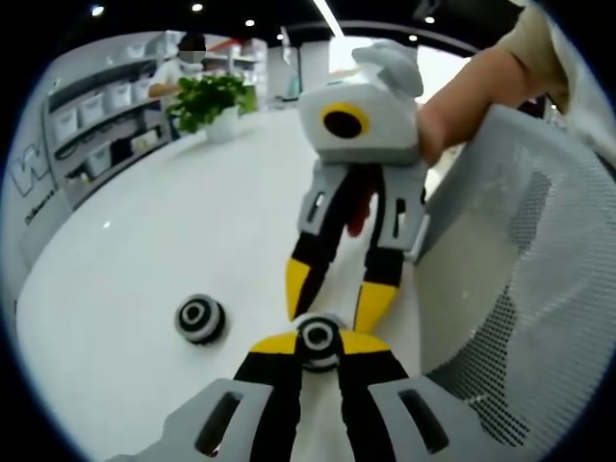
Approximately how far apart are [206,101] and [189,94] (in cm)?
8.7

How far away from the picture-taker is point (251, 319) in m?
0.152

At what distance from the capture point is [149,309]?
148 millimetres

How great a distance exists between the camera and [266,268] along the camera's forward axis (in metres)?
0.194

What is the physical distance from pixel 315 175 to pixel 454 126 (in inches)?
6.12

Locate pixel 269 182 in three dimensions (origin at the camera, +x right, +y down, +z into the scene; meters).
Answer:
(-0.081, -0.094, 0.340)

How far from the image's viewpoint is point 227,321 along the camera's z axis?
14.9cm

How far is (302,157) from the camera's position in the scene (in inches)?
17.12

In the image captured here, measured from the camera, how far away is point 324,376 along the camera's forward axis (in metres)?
0.116

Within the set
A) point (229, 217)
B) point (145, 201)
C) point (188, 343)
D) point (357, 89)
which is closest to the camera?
point (357, 89)

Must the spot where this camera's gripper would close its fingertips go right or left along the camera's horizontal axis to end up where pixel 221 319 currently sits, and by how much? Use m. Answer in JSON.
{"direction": "left", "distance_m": 0.077}

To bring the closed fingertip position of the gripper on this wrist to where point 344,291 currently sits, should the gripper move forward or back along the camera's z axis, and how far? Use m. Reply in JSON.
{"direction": "forward", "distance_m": 0.056}

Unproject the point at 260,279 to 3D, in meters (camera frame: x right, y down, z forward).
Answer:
(-0.052, 0.041, 0.183)

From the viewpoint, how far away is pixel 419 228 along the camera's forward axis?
11.5 cm

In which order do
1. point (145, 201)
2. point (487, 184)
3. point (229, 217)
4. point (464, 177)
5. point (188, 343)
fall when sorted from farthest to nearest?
point (145, 201) > point (229, 217) > point (464, 177) > point (487, 184) > point (188, 343)

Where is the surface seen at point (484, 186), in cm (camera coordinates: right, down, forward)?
(17.4, -5.2, 15.3)

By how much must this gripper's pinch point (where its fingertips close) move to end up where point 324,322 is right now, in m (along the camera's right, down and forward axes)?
(0.003, 0.000, 0.014)

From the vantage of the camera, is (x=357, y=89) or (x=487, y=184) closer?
(x=357, y=89)

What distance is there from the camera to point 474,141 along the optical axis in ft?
0.504

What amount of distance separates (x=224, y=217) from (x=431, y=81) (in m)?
5.551

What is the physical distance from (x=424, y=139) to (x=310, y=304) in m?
0.164

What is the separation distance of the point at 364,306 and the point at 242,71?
13.698 ft

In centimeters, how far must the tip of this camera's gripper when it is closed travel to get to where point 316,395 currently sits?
4.8

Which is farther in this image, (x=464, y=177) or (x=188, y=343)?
(x=464, y=177)

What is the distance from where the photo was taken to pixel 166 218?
275 millimetres

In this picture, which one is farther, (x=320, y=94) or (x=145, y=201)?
(x=145, y=201)

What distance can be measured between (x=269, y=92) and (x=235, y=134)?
15.007 ft
